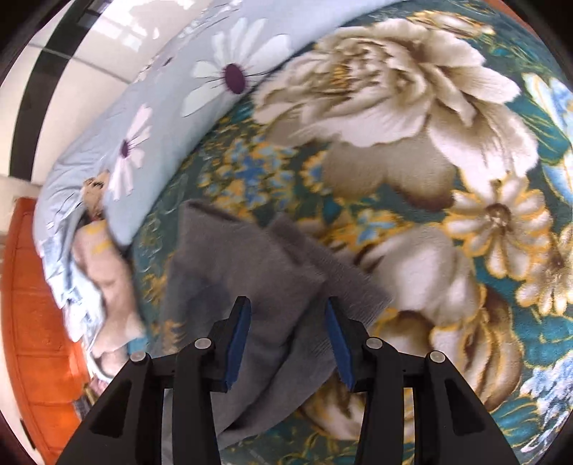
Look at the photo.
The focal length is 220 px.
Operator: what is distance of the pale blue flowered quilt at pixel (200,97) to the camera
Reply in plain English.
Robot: Maybe 0.206 metres.
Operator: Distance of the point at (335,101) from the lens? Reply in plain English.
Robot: Around 0.158 metres.
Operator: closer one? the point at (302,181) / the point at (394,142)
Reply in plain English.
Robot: The point at (394,142) is in front.
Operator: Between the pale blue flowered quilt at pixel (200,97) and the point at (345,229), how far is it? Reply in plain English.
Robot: That's roughly 0.225 metres.
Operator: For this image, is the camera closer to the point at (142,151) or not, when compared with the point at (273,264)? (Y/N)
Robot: N
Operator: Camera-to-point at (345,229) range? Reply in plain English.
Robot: It's roughly 0.147 metres from the lens.
